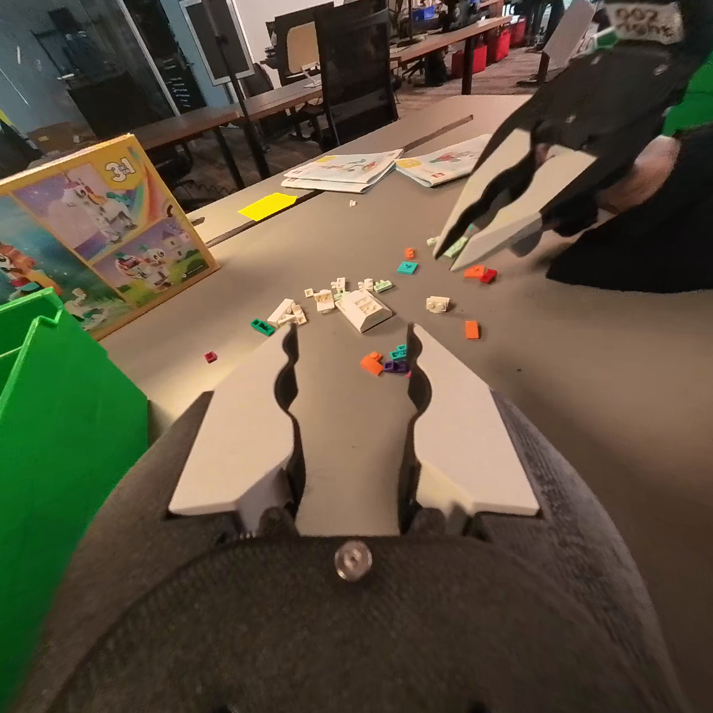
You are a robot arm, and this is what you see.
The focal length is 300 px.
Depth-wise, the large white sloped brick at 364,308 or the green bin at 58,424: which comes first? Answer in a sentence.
The green bin is in front.
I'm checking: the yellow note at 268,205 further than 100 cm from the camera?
no
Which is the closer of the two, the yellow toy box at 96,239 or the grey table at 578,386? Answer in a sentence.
That's the grey table.
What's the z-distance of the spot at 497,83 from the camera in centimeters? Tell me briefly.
383.1 cm, roughly.
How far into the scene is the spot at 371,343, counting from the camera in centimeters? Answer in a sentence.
It's 24.5 cm away.
